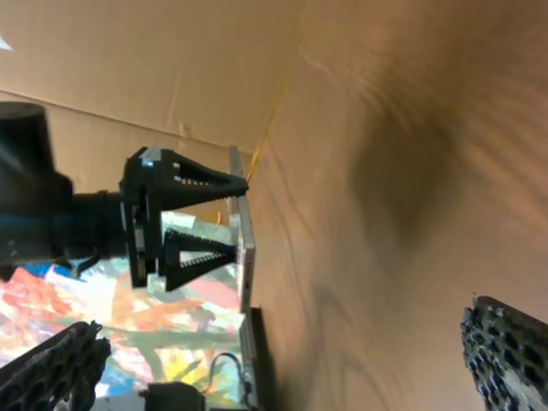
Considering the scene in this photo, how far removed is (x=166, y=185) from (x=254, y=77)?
1.900 feet

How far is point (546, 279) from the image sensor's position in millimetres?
202

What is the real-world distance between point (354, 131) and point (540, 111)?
235mm

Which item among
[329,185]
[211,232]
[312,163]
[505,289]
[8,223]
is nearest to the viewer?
[505,289]

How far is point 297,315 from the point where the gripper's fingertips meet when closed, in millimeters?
415

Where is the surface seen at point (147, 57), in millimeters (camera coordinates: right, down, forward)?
(-255, -299, 742)

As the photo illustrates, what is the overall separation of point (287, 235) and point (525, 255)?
39.8cm

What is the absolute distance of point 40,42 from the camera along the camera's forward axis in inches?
27.32

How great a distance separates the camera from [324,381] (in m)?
0.394

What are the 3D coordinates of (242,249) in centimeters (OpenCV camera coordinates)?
(-2.4, 3.3, 28.1)

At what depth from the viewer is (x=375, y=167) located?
0.391m

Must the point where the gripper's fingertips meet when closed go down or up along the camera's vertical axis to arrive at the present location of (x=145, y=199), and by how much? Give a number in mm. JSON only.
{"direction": "up", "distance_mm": 39}

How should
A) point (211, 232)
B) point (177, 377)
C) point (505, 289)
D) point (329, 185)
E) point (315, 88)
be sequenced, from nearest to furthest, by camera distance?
point (505, 289)
point (329, 185)
point (315, 88)
point (211, 232)
point (177, 377)

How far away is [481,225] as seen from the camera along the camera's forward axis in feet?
0.820

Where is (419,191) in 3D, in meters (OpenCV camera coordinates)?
(0.124, -0.012, 0.316)

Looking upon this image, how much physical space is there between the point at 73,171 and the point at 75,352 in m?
0.867

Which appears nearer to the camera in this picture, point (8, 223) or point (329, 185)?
point (8, 223)

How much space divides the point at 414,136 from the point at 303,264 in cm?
24.3

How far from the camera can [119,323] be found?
109.7 cm

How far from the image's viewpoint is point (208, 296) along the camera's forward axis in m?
1.095

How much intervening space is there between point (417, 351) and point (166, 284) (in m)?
0.214

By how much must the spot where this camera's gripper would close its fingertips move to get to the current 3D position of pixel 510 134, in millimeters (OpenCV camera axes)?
(157, -81, 148)

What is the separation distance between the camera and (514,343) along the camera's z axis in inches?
2.95

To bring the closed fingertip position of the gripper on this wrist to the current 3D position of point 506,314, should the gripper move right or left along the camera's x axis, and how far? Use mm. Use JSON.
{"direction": "right", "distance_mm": 53}

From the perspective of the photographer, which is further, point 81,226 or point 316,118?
point 316,118

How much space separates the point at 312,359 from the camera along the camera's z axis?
1.416 ft

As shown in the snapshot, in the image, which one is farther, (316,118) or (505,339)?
(316,118)
